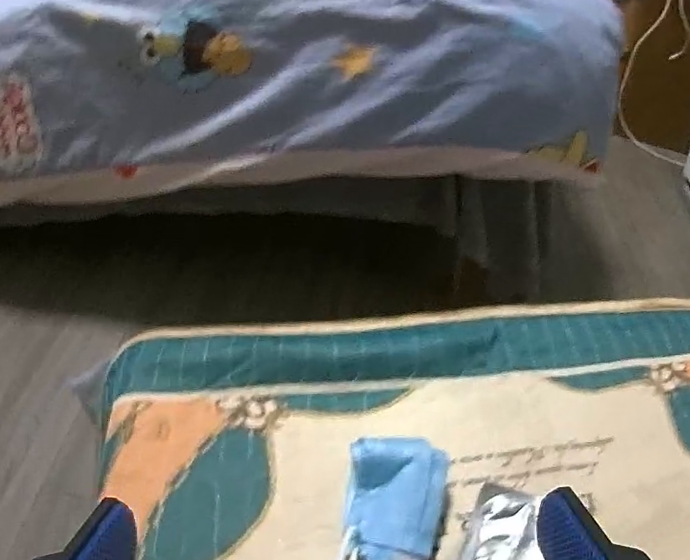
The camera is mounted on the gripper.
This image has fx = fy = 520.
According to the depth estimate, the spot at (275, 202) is 0.672 m from the camera.
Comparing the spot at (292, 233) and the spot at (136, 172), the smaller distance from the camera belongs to the spot at (136, 172).
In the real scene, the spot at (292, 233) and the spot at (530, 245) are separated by 0.424 m, point to point.
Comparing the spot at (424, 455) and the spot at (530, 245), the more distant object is the spot at (530, 245).
